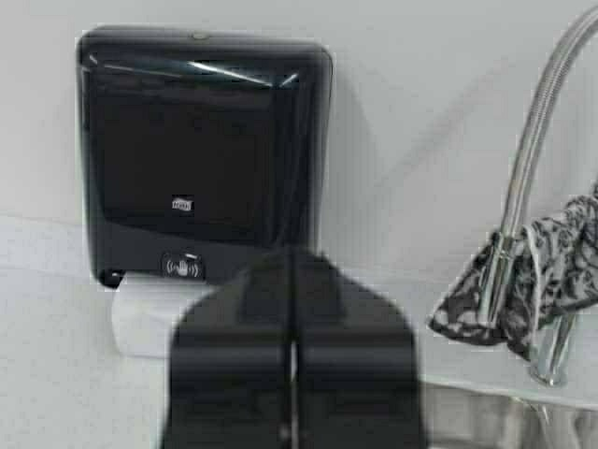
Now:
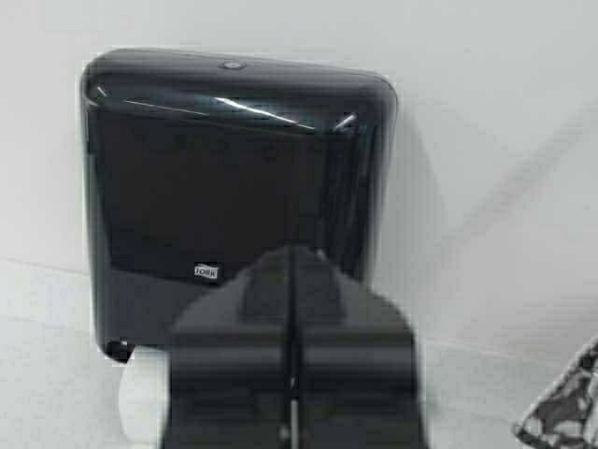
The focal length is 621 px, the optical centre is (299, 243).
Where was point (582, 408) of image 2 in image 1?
[477, 300]
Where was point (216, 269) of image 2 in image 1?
[189, 203]
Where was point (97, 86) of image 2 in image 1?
[89, 55]
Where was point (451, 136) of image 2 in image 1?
[381, 96]
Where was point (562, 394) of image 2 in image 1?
[463, 290]
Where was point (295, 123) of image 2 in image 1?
[251, 81]
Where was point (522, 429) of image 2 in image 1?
[433, 320]
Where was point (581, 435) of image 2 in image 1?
[477, 322]
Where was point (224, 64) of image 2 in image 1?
[193, 35]
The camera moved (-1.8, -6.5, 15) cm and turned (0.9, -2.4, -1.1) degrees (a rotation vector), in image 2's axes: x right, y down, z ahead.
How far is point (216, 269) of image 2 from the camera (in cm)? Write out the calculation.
In image 1: (189, 203)
Lens distortion: small
Without the rotation = (189, 203) rotated by (-0.9, 2.4, 1.1) degrees = (216, 211)
Parallax in y = 211 - 269 = -58 px
Pixels from centre = 211 - 243 = -32 px
Depth = (focal length * move down - pixels from centre * move ahead) / parallax = (621 * (-6.5) - (-32) * 15) / (-58) = (-4036.5 - (-480)) / (-58) = -3556.5 / (-58) = 61.3 cm
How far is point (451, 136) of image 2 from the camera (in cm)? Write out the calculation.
In image 1: (381, 96)
Lens distortion: small
Without the rotation = (381, 96) rotated by (-0.9, 2.4, 1.1) degrees = (410, 107)
Parallax in x = 410 - 451 = -41 px
Pixels from centre = 410 - 299 = 111 px
Depth = (focal length * move right - pixels from centre * move ahead) / parallax = (621 * (-1.8) - 111 * 15) / (-41) = (-1117.8 - 1665) / (-41) = -2782.8 / (-41) = 67.9 cm
